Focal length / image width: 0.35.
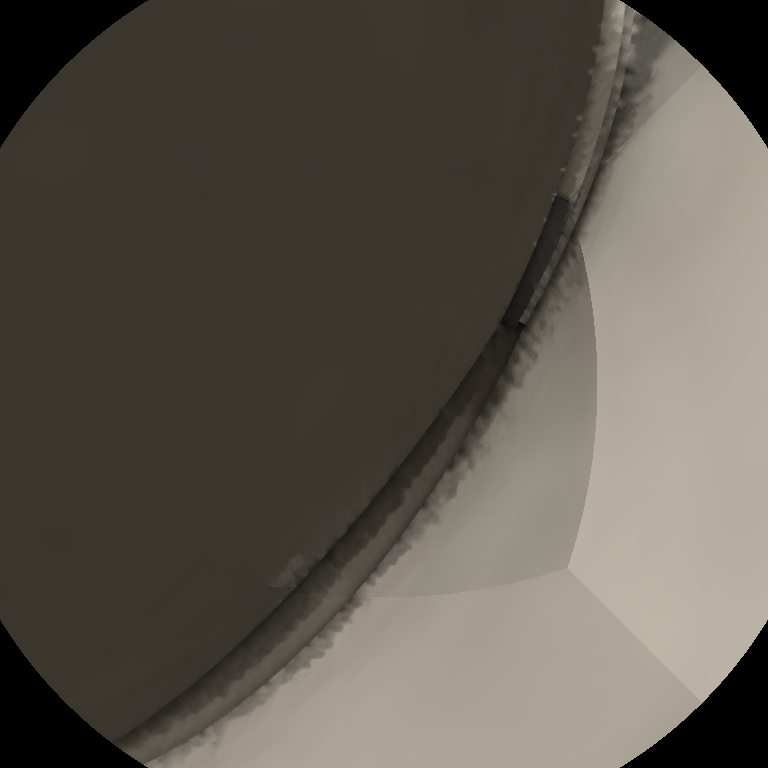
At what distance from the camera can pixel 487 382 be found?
1.243 metres

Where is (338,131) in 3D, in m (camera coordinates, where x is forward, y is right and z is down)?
(0.064, -0.016, -0.087)

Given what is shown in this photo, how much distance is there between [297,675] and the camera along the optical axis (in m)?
0.267

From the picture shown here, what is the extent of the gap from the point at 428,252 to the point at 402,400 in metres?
0.227

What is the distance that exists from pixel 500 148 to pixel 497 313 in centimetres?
90.9

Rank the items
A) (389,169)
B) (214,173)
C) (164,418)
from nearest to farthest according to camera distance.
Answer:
(214,173)
(164,418)
(389,169)

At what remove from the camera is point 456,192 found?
0.158 meters

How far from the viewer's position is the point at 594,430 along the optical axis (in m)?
0.119

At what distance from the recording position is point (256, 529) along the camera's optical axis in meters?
0.189

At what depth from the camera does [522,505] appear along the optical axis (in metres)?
0.156

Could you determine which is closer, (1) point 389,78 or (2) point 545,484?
(1) point 389,78

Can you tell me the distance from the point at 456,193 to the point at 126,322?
205 millimetres

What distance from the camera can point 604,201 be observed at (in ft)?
1.181

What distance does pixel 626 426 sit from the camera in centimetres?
8.8

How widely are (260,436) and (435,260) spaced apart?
178 millimetres

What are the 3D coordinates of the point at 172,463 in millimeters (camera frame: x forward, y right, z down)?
(84, -87, 33)

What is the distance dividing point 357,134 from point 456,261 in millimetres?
192

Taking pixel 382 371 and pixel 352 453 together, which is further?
pixel 352 453

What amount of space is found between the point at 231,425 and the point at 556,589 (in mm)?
152

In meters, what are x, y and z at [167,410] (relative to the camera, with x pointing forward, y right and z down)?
(0.073, -0.075, 0.009)

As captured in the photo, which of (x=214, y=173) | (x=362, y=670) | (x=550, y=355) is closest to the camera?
(x=214, y=173)

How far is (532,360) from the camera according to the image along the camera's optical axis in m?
0.505
